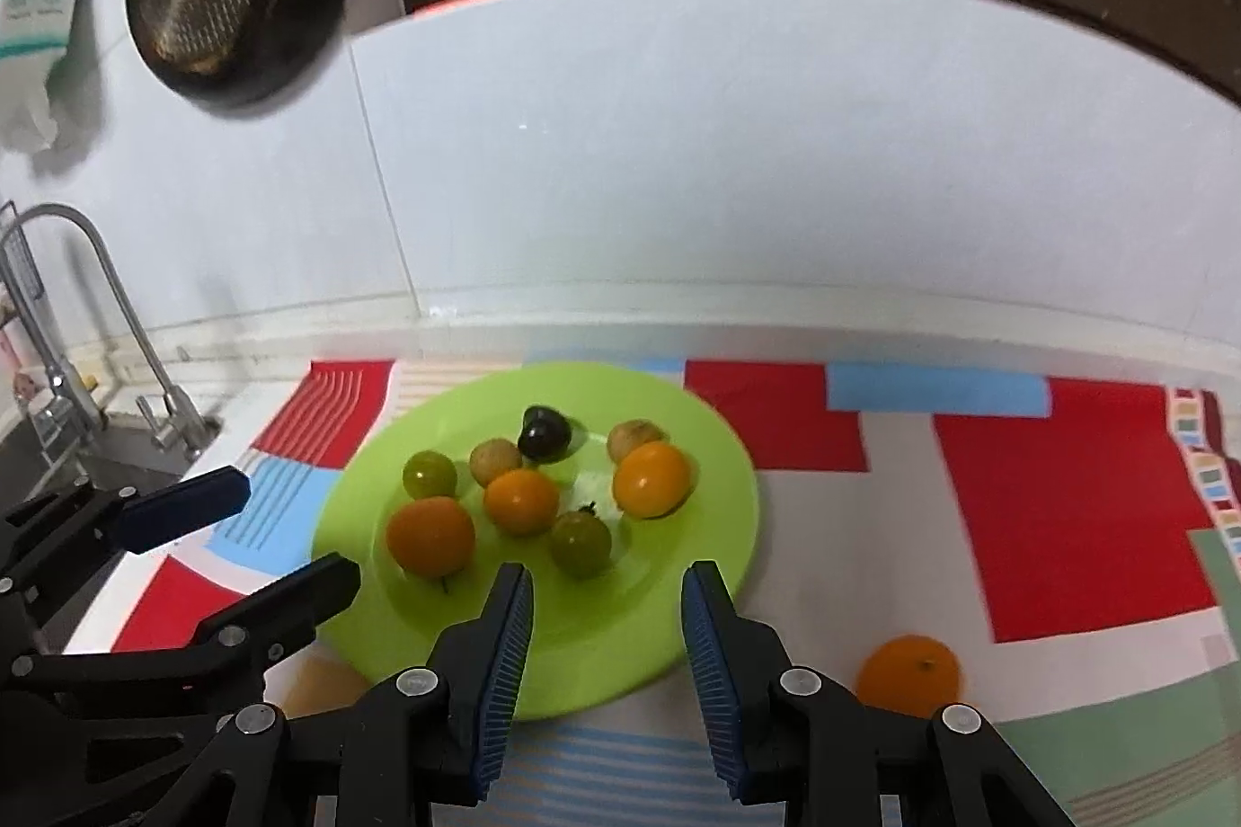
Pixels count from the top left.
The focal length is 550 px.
The green fruit @ (580, 542) width? Tell me briefly. 2.6 centimetres
Estimate how far the orange @ (915, 676) lies from the green fruit @ (580, 542) in the physical scene. Tell me briefly. Roughly 14.1 centimetres.
